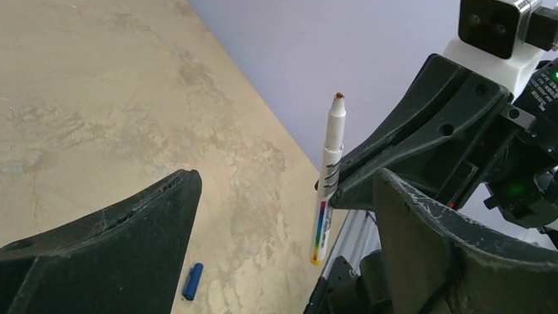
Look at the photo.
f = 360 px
The white pen at pixel (336, 117) lies roughly 3.8 cm from the fingertips.
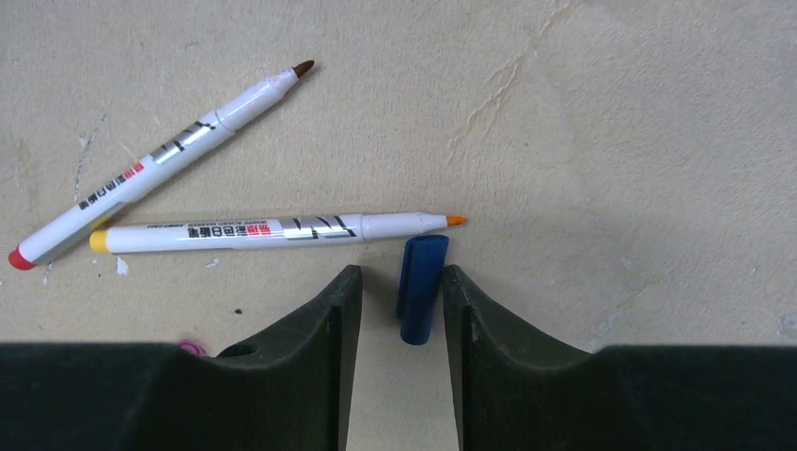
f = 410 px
The dark blue pen cap at pixel (424, 248) lies roughly 1.5 cm from the fingertips.
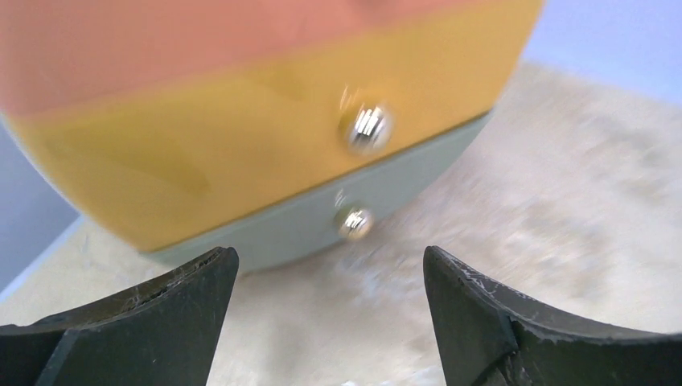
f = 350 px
The shiny knob at pixel (354, 216) lies roughly 6.3 cm from the fingertips.
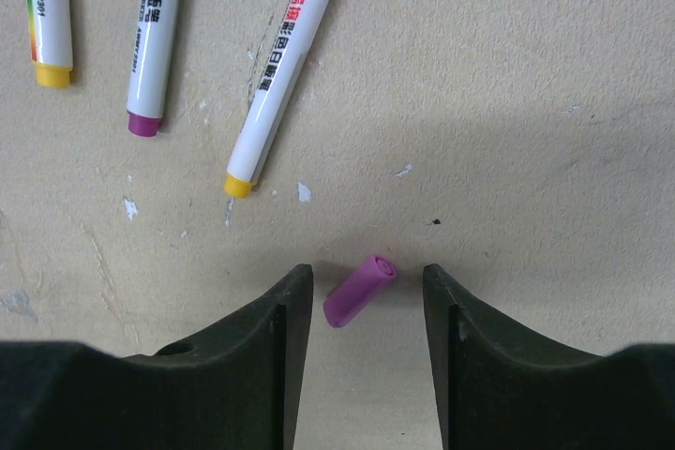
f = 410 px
The white pen at pixel (255, 128) lies roughly 6.3 cm from the fingertips.
